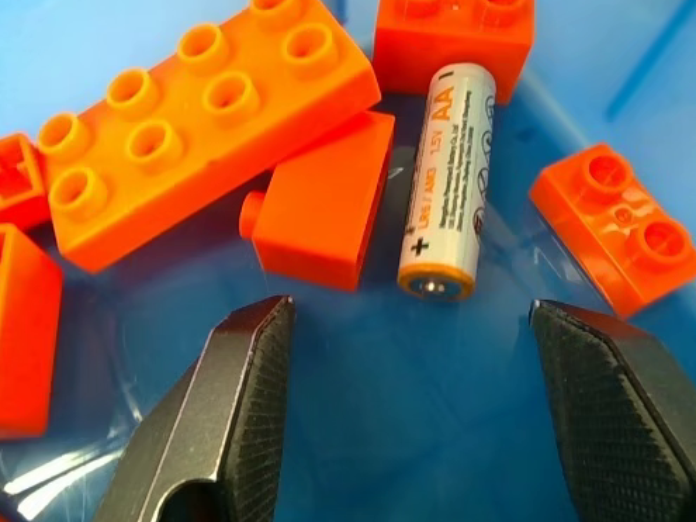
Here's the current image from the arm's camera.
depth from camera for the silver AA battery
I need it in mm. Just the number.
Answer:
105
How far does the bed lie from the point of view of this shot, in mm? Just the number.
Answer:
Bed not visible.
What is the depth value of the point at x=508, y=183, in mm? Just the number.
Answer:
124
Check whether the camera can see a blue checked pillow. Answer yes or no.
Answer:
No.
